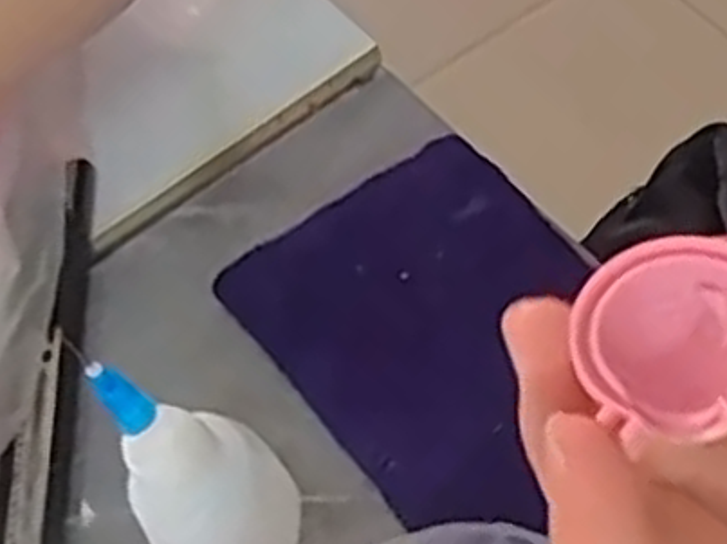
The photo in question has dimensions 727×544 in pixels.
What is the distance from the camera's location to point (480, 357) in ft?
0.90

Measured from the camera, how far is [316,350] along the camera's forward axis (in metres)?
0.29

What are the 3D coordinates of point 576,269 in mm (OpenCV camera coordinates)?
(53, -1, 280)

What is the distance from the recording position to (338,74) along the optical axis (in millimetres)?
350

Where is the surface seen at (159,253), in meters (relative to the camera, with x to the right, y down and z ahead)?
(-0.054, -0.005, 0.327)

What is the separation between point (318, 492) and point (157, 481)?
65 millimetres

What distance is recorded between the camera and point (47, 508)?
0.28 meters

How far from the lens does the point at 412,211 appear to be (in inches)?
11.99

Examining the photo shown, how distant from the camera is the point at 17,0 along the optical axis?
0.30m

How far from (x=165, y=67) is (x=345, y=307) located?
0.344 ft

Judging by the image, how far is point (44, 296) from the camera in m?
0.30

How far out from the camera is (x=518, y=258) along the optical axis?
0.28 meters

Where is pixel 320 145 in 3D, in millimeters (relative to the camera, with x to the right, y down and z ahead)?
(-11, -37, 339)

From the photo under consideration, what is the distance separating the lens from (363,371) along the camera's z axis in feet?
0.92

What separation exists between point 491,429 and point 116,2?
15.2cm

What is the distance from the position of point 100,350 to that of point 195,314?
2.6 cm
